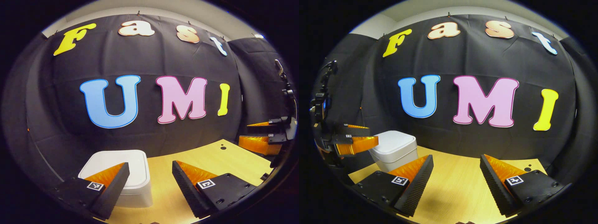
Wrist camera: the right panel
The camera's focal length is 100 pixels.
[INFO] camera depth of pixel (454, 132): 624 millimetres
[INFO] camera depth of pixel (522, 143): 464 millimetres
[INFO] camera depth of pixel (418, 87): 628 millimetres
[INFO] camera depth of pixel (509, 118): 463 millimetres
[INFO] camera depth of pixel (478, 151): 604 millimetres
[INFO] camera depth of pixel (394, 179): 63 millimetres
